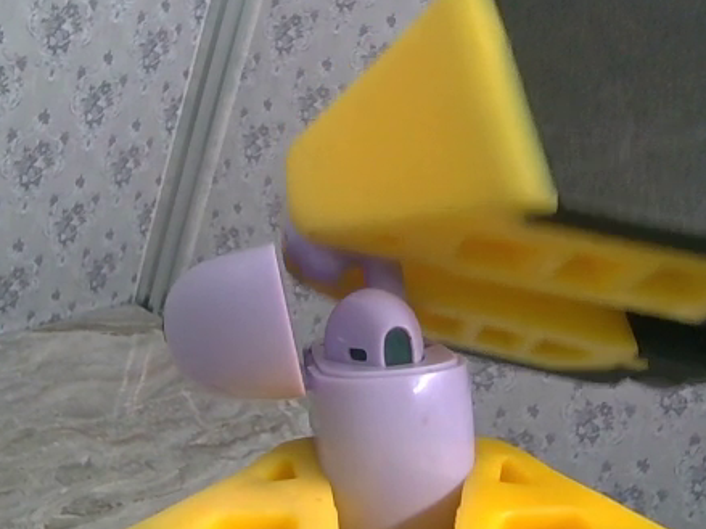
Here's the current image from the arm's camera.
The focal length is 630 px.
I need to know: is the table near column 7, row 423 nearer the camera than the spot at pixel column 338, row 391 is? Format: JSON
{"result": false}

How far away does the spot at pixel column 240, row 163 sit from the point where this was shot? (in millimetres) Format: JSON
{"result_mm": 762}

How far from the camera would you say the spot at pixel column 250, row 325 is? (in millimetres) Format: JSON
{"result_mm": 76}

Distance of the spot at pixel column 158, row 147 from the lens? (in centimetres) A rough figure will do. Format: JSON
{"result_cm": 74}

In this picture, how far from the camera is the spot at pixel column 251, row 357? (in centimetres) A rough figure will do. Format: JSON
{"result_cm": 8}

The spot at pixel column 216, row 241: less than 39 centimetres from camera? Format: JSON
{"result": false}

